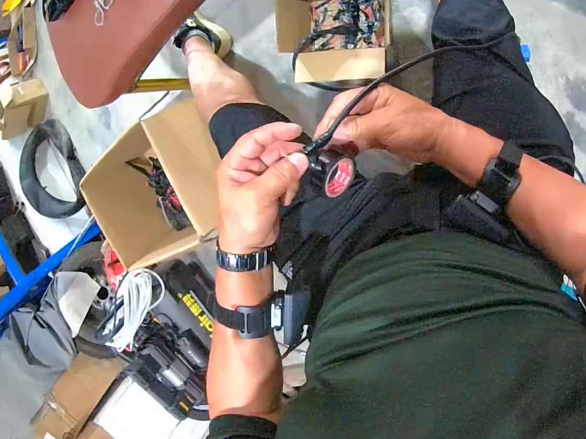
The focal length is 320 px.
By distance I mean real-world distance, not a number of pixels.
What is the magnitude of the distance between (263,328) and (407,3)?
28.44 inches

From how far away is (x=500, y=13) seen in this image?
1.025 ft

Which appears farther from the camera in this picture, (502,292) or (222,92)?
(222,92)

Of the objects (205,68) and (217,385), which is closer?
(217,385)

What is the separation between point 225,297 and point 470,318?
23.5 cm

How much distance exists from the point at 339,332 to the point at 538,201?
225mm

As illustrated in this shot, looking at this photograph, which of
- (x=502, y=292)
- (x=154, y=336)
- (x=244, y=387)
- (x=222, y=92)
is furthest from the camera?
(x=154, y=336)

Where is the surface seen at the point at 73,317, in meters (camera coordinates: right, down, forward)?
(-1.013, 0.422, 1.144)

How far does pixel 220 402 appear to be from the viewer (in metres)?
0.32

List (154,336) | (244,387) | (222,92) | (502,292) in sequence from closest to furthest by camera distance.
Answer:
(502,292) < (244,387) < (222,92) < (154,336)

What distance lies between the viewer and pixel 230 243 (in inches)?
11.91

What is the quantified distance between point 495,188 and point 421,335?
0.521 feet

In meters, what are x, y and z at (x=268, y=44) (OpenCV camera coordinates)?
(-0.079, -0.462, 0.758)

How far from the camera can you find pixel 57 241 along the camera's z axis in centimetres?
120.3

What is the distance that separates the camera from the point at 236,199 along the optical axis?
0.29m

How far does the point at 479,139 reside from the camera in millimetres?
262

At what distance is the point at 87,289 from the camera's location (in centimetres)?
122.9

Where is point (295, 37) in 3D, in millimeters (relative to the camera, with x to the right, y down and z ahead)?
(-8, -396, 618)

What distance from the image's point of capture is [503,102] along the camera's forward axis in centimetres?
30.3

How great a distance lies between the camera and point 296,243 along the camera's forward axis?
0.47 meters

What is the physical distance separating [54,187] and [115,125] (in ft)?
1.78

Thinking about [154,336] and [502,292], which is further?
[154,336]

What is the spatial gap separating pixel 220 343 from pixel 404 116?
0.30 meters
